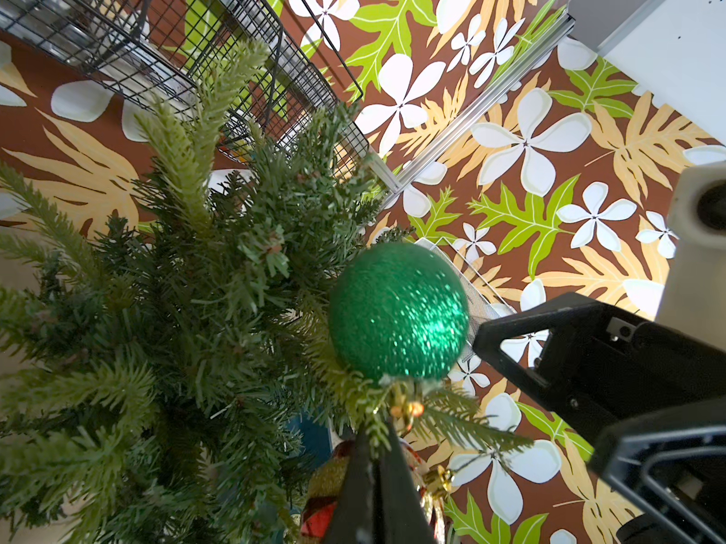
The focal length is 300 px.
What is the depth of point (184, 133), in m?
0.121
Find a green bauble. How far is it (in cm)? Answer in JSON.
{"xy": [399, 301], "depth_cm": 10.1}
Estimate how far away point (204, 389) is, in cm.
14.4
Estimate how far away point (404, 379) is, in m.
0.101
